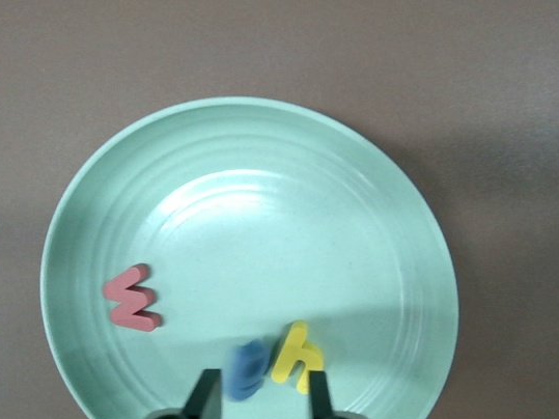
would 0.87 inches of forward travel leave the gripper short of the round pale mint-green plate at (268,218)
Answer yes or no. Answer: Yes.
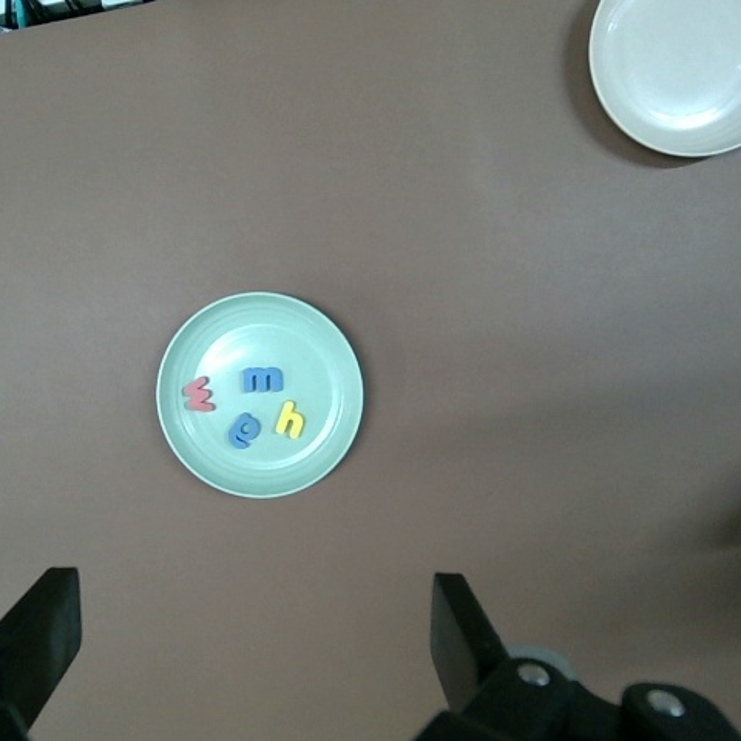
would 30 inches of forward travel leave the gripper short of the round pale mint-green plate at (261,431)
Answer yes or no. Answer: No.
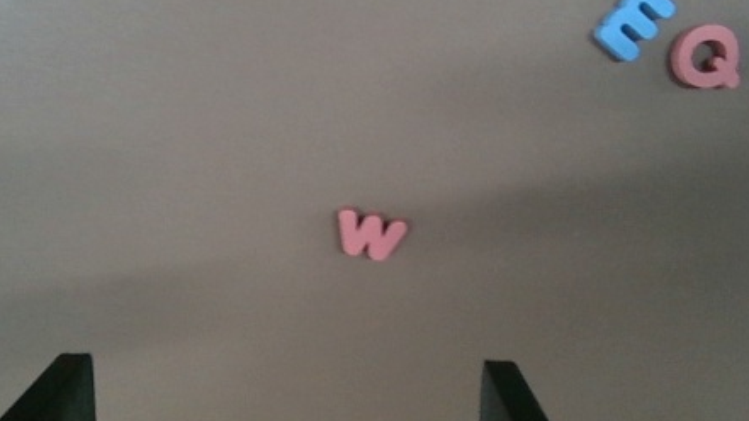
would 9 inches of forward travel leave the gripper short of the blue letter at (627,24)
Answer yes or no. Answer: No.
